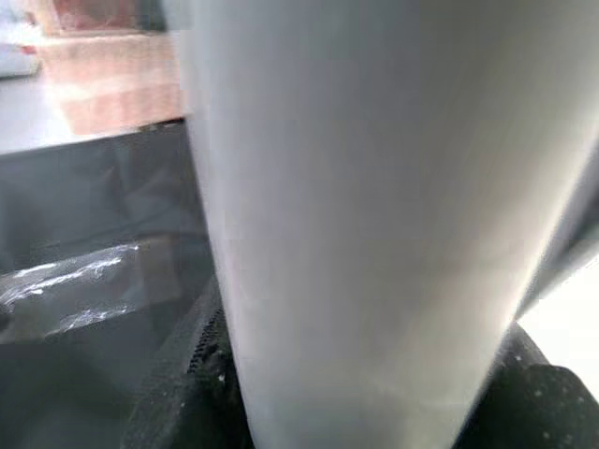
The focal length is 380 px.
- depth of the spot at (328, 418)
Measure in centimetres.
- Somewhere near 6.1 centimetres.
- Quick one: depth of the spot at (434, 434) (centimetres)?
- About 6.3 centimetres.
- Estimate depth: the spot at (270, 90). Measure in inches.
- 1.8 inches.
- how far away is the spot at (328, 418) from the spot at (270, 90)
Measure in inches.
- It comes to 2.0 inches.
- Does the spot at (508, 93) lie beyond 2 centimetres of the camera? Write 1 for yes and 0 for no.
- 1
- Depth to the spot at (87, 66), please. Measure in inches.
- It's roughly 29.7 inches from the lens.
